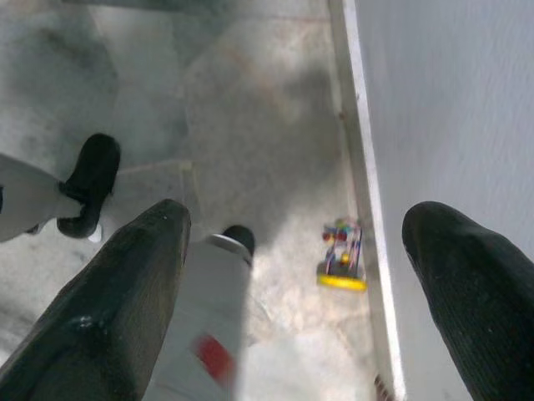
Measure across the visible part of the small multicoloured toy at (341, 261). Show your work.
True span ≈ 12.7 cm
Endpoints: (341, 219), (341, 287)
Span in pixels = 287 − 219 = 68 px
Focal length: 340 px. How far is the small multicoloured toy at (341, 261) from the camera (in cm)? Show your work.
Depth = focal length × true span / span in pixels = 340 × 12.7 / 68 = 63.5 cm
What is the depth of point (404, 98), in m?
0.462
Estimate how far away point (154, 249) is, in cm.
7.3
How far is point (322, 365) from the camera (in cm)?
65.4
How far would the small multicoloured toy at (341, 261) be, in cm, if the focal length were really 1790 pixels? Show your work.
Depth = focal length × true span / span in pixels = 1790 × 12.7 / 68 = 334.3 cm
